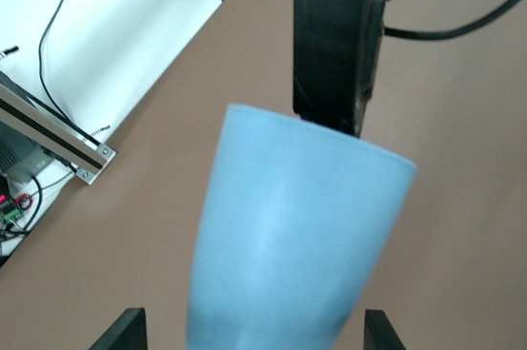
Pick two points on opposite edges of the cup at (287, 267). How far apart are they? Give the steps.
Physical span ≈ 7.3 cm
Endpoints: (197, 237), (362, 292)
Span in pixels = √((362 − 197)² + (292 − 237)²) = 174 px
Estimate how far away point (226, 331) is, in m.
0.148
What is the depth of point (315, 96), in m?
0.179
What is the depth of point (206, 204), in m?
0.161
